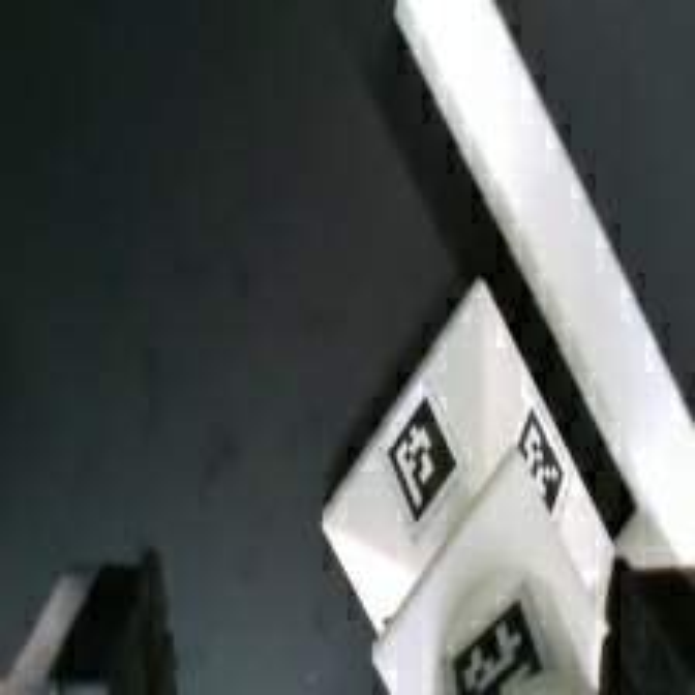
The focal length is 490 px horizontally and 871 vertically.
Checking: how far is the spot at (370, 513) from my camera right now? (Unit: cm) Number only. 19.2
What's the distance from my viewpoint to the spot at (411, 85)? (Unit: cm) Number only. 18.9
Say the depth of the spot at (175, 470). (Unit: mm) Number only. 208
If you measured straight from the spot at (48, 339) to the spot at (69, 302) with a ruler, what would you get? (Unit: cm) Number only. 1.4
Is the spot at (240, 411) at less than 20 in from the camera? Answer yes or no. Yes.
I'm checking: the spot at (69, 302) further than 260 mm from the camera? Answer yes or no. No.
